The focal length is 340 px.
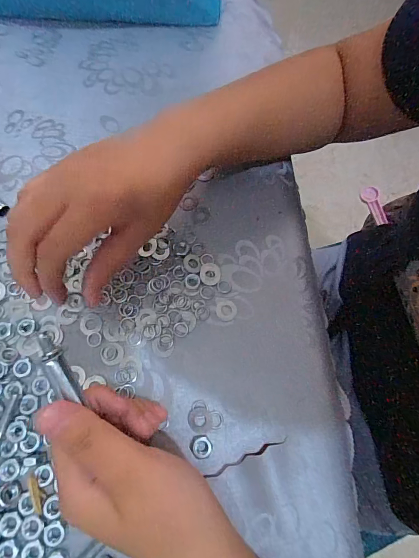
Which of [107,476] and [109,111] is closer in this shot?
[107,476]

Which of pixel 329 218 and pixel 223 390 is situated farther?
pixel 329 218

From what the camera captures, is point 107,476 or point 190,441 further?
point 190,441

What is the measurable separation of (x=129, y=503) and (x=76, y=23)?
439mm

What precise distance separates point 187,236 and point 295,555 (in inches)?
9.12

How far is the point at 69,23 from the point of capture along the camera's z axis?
1.179 ft

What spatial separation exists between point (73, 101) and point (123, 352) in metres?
0.249

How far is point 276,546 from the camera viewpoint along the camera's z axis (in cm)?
21.8

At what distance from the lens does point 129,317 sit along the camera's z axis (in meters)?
0.260

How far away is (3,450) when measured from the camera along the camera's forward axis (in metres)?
0.223

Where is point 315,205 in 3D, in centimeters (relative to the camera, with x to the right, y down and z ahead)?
(35.5, -24.7, 113.8)

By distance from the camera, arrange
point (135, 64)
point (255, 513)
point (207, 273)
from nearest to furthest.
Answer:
point (255, 513) → point (207, 273) → point (135, 64)

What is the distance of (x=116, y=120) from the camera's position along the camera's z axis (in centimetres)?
32.3

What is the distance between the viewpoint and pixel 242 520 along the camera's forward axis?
0.221 meters

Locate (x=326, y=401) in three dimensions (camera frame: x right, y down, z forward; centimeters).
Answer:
(8.7, 9.1, 25.4)

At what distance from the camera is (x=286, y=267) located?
11.14 inches

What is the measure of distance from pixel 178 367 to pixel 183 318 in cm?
3.6

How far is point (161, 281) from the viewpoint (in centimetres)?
27.0

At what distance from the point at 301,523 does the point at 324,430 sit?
5.9 centimetres

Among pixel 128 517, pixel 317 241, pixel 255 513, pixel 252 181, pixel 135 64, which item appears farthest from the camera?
pixel 317 241

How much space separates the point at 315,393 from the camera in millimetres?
252

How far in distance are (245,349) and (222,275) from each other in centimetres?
6.1

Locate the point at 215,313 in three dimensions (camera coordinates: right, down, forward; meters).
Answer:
(0.005, 0.027, 0.266)
